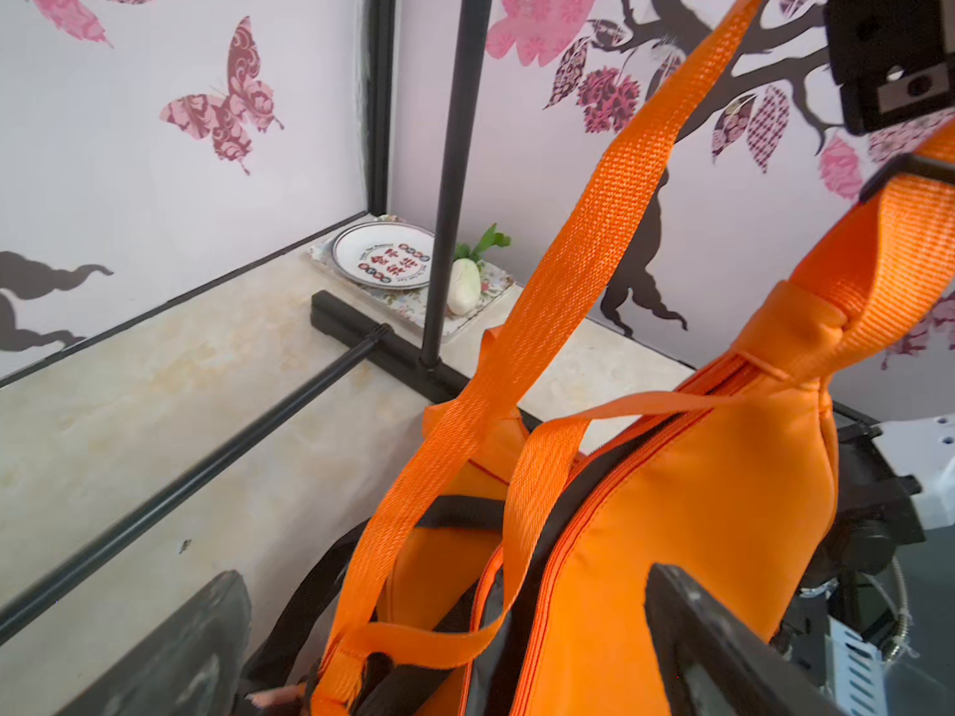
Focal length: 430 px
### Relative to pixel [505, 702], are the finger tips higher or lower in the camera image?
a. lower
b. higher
b.

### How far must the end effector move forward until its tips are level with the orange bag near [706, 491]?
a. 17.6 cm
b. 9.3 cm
b.

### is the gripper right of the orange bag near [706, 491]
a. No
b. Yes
a.

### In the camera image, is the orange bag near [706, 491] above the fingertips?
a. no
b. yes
b.

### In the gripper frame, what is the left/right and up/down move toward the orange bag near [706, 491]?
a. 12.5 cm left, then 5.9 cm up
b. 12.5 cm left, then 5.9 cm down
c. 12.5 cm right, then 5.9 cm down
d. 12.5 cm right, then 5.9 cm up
c.

